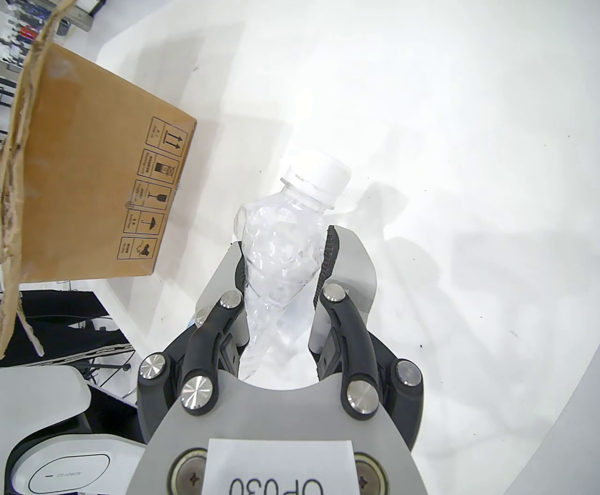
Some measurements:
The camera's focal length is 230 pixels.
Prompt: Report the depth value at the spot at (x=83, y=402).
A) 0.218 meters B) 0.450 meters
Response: B

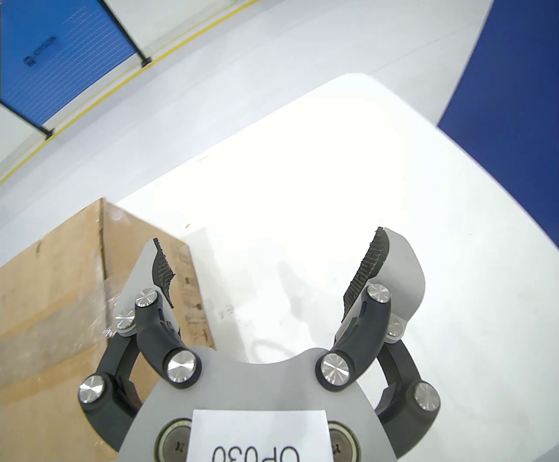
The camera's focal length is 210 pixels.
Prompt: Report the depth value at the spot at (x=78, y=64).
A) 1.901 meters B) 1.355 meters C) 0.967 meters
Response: A

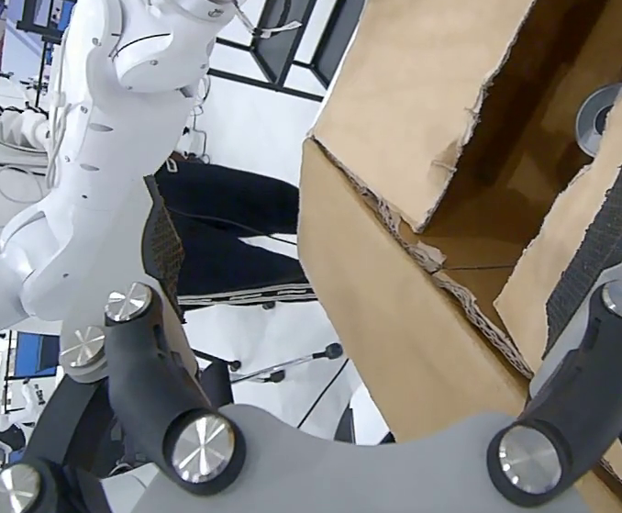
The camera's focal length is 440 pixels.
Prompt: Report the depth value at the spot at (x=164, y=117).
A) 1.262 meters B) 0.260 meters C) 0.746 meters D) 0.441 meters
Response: D

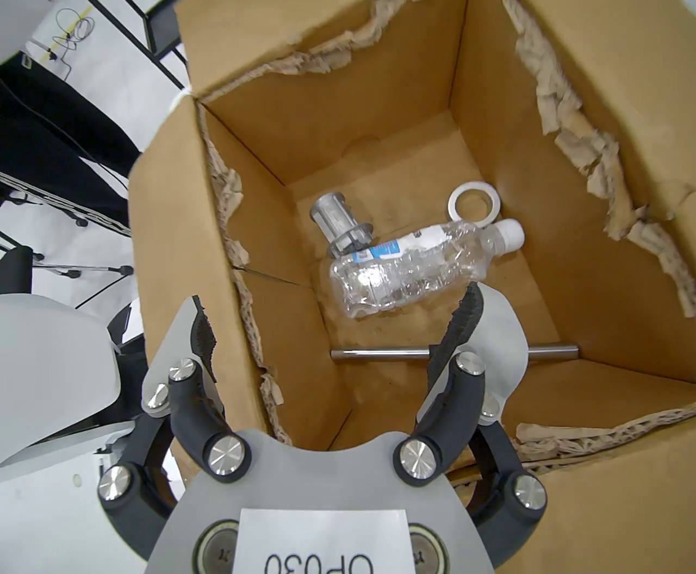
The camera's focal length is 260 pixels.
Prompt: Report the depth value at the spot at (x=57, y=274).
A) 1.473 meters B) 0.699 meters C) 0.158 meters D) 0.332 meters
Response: A

